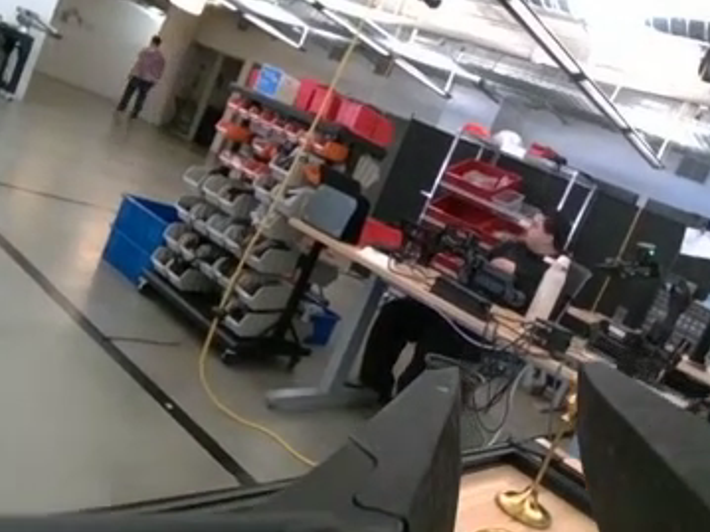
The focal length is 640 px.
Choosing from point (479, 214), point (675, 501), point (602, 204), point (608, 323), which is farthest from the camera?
point (479, 214)

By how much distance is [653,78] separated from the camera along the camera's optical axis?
4396 millimetres

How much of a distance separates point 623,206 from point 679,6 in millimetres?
1695

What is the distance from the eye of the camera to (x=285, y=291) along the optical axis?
3.34 m

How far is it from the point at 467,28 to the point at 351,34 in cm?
102.8

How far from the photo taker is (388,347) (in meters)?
3.39

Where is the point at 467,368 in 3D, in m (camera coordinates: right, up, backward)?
(0.553, -0.503, -3.077)

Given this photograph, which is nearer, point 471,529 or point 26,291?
point 471,529

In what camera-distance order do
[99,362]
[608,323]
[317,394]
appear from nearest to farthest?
[608,323] → [99,362] → [317,394]

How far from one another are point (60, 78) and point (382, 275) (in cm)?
445.7

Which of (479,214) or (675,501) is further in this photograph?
(479,214)

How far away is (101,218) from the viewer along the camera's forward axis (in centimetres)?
488.2

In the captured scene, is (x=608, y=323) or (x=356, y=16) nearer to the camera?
(x=608, y=323)

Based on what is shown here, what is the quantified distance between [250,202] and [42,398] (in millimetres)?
1399

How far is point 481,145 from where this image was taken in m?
5.59

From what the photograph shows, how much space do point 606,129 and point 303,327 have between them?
123.78 inches

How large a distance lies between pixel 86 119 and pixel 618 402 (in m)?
6.38

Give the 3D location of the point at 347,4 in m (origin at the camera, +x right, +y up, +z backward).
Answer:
(-0.047, 2.170, -5.456)

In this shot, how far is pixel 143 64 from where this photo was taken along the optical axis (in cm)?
582.0

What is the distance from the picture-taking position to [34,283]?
3.29m

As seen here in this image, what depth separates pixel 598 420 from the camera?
86 mm

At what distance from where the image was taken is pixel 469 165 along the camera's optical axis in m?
5.70

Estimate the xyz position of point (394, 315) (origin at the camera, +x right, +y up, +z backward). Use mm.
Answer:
(216, -260, -3370)
